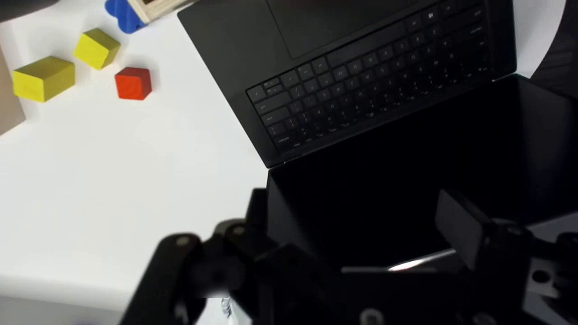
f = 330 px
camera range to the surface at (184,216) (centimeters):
51
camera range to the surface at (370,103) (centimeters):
41
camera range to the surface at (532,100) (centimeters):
34
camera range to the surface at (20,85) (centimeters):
34
